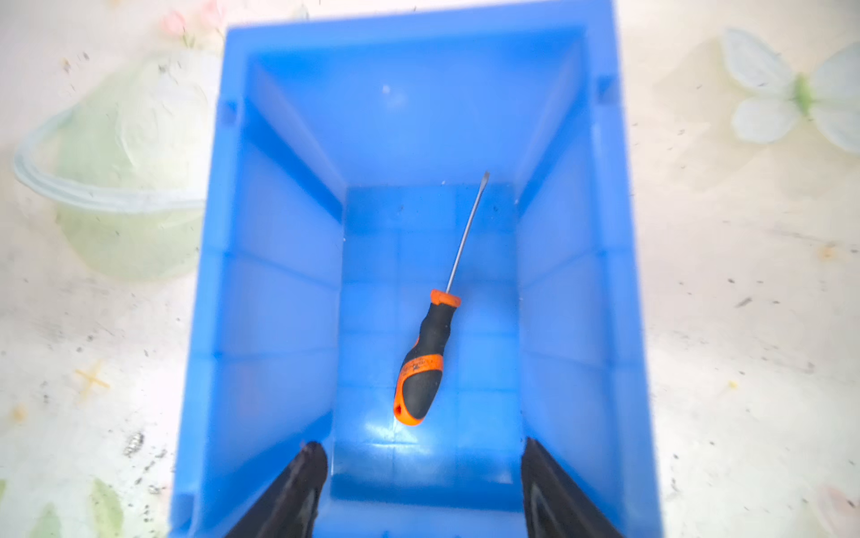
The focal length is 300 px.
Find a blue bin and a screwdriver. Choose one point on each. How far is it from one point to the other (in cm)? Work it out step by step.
Blue bin: at (371, 114), depth ≈ 15.0 cm
Screwdriver: at (419, 378), depth ≈ 17.8 cm
Gap across the image ≈ 13.3 cm
Depth gap = 17.8 - 15.0 = 2.8 cm
Total distance = √(gap across the image² + depth gap²) = √(13.3² + 2.8²) = 13.6 cm
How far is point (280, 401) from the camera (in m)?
0.144
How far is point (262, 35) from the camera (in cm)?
11.7
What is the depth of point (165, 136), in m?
0.254
